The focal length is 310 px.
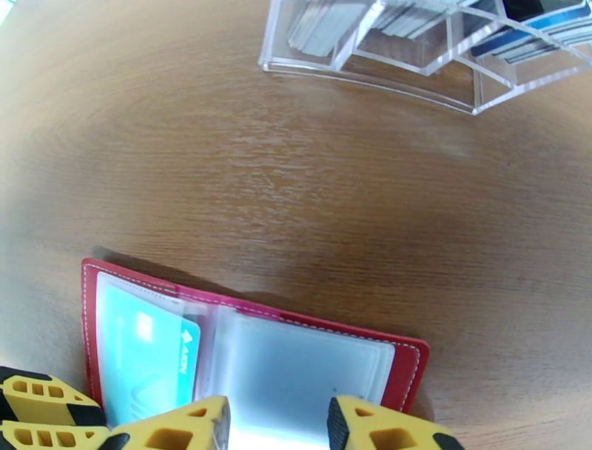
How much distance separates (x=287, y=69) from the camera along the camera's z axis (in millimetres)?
119

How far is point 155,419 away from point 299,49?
0.14m

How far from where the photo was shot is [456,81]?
4.14 inches

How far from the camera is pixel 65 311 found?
0.471 ft

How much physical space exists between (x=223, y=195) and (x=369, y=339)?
8.1 cm

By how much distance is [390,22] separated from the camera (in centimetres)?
8.0

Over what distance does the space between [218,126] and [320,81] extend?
47 mm

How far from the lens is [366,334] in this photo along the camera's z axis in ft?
0.37

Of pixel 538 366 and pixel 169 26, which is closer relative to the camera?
pixel 538 366

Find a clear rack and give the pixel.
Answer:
(414, 52)

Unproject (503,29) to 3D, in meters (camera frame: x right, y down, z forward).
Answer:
(0.063, -0.064, 0.055)

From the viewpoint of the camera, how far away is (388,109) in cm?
11.2

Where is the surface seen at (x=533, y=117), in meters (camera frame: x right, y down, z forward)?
(0.112, -0.059, 0.098)

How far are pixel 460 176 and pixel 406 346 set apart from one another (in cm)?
6.9

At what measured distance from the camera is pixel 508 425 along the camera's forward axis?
0.10 m

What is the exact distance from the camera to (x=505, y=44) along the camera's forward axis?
0.06m

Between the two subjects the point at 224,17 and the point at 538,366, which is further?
the point at 224,17
